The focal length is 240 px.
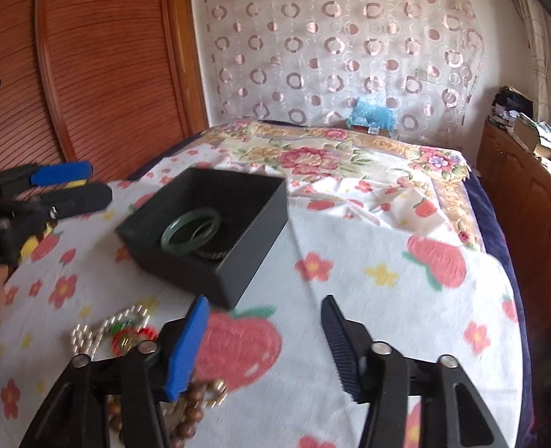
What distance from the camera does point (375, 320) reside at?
0.568 feet

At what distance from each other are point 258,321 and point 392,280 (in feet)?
0.415

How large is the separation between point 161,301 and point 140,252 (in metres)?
0.049

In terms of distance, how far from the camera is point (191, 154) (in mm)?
1009

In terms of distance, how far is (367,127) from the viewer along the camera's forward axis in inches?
63.41

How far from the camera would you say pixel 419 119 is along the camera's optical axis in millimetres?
1526

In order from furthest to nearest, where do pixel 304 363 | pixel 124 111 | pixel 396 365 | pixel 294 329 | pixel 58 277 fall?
1. pixel 124 111
2. pixel 58 277
3. pixel 294 329
4. pixel 304 363
5. pixel 396 365

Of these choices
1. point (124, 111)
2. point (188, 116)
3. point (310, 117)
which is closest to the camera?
point (124, 111)

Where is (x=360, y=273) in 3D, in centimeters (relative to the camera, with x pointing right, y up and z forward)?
(7.9, -4.4, 21.2)

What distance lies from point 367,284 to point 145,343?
7.29 inches

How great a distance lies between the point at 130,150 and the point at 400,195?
1110 millimetres

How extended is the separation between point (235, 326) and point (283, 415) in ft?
0.263

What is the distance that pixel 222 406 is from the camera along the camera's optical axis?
0.419ft

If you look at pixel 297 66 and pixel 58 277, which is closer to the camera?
pixel 58 277

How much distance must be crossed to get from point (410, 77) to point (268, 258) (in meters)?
1.924

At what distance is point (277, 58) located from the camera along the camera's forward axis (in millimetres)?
1649

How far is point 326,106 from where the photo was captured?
179.7 cm

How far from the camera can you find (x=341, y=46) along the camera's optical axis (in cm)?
143.0

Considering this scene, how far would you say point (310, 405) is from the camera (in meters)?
0.127

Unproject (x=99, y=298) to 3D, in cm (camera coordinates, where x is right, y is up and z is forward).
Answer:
(-18.6, -7.6, 19.8)

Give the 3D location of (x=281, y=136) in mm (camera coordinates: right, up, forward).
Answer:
(38, 471, 1248)

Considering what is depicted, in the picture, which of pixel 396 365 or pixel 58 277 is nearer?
pixel 396 365

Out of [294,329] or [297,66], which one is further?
[297,66]
